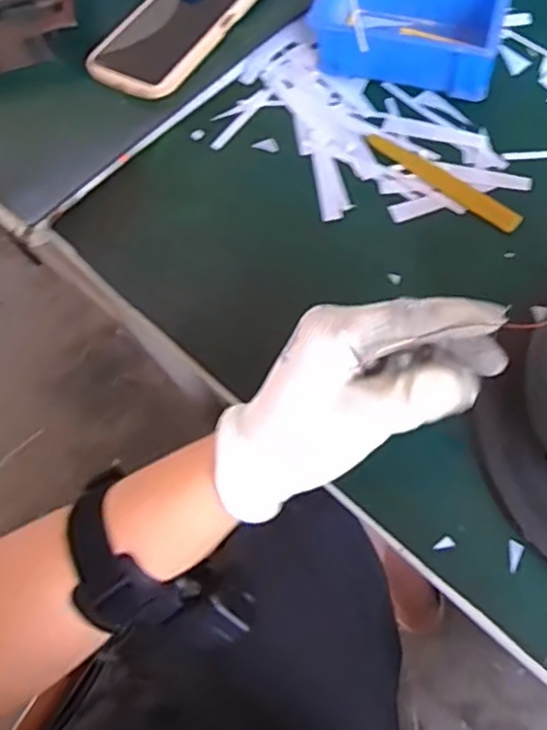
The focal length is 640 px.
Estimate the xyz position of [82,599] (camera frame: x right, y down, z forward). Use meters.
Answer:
(-0.085, 0.103, 0.349)

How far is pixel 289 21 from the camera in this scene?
0.514 m

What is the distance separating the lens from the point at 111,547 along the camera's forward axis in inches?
13.63

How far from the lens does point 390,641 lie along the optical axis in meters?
0.604

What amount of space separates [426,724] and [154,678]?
0.632 meters

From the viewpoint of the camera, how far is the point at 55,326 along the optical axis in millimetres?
1383

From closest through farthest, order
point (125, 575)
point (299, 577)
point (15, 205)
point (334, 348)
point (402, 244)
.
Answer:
1. point (334, 348)
2. point (125, 575)
3. point (402, 244)
4. point (15, 205)
5. point (299, 577)

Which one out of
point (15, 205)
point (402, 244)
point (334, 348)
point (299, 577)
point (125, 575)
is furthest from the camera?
point (299, 577)

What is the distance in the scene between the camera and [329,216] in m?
0.444

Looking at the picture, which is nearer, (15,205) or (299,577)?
(15,205)

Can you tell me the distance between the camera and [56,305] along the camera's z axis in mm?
1390

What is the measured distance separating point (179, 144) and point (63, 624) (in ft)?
1.030

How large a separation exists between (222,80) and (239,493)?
0.338 metres

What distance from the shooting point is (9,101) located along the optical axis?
529 millimetres

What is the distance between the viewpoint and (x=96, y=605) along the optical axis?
0.348 metres

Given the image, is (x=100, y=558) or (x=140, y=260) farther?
(x=140, y=260)

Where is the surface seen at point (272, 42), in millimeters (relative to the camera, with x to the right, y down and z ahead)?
(-3, -275, 507)

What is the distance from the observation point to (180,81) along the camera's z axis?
498 mm

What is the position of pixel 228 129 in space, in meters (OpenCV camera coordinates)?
(-0.036, -0.186, 0.486)

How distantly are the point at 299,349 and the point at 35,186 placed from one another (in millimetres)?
279

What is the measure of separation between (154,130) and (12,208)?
114 millimetres

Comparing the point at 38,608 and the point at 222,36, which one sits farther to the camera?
the point at 222,36

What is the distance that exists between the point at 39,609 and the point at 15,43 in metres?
0.423
